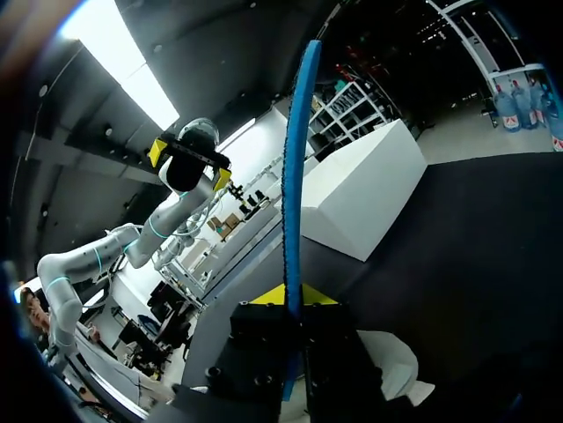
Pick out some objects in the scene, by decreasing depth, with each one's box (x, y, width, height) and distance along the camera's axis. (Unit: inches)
cardboard box: [224, 213, 16, 16], 167.2 in
cardboard box: [217, 224, 15, 16], 163.8 in
white metal shelf: [310, 81, 78, 62], 103.4 in
black computer monitor: [148, 281, 38, 29], 63.4 in
white box: [301, 120, 126, 141], 11.6 in

